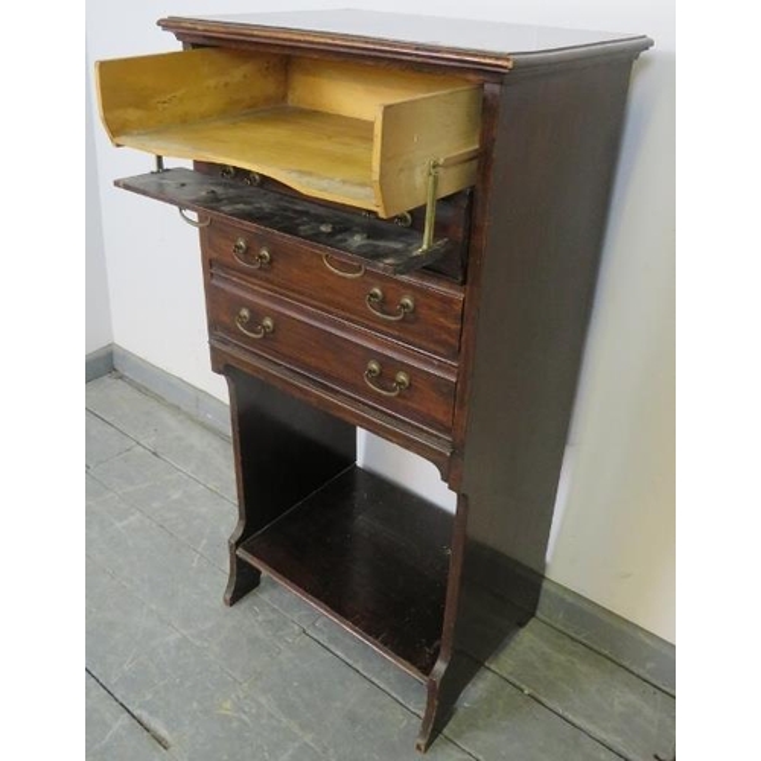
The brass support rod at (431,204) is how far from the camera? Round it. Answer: about 1.2 m
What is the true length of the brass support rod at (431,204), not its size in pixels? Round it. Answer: about 0.1 m
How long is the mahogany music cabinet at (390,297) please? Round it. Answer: about 0.9 m
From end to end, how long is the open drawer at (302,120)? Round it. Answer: about 0.5 m
